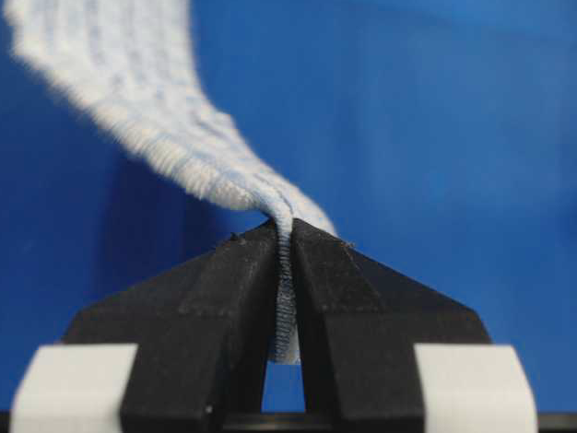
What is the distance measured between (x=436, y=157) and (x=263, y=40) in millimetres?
129

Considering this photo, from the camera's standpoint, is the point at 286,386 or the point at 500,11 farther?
the point at 500,11

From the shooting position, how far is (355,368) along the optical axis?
0.256 feet

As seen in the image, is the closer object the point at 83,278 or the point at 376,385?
the point at 376,385

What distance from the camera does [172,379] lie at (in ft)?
0.240

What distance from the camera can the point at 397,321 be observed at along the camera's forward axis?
0.090 m

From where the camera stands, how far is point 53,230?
29.4cm

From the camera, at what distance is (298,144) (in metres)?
0.342

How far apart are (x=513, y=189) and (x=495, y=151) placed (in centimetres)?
2.7

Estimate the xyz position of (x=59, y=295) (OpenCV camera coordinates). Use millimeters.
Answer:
(-113, 39, 286)

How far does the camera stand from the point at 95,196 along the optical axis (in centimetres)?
30.3

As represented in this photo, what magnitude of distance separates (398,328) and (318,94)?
0.921 ft

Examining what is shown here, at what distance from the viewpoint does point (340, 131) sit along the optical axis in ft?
1.153

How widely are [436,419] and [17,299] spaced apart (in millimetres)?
259

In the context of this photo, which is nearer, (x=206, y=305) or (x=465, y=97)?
(x=206, y=305)

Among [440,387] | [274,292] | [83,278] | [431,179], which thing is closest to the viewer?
[440,387]

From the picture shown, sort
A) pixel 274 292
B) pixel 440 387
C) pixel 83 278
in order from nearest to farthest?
pixel 440 387
pixel 274 292
pixel 83 278

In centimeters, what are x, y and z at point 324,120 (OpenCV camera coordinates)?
(2.2, -5.8, 35.0)

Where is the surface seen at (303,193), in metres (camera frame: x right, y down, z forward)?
(0.009, -0.013, 0.334)

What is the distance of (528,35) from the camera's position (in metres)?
0.408

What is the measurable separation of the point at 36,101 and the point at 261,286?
241 millimetres

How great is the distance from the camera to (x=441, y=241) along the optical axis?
1.149 ft

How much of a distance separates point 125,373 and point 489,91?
364mm
